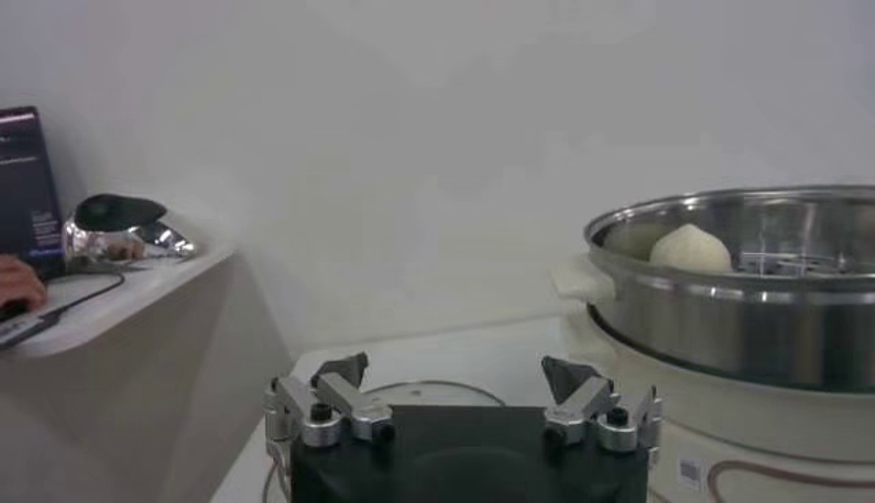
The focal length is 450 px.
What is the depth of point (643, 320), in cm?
33.0
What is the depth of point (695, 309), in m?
0.291
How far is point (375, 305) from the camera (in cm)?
77.1
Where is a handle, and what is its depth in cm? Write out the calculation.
Pixel: (581, 283)
Opposite edges: (559, 294), (603, 272)
Span in pixels = sqrt((603 - 559)^2 + (294 - 272)^2) = 49 px
Physical span ≈ 4.0 cm
Distance = focal length * physical span / span in pixels = 450 * 4.0 / 49 = 36.7 cm
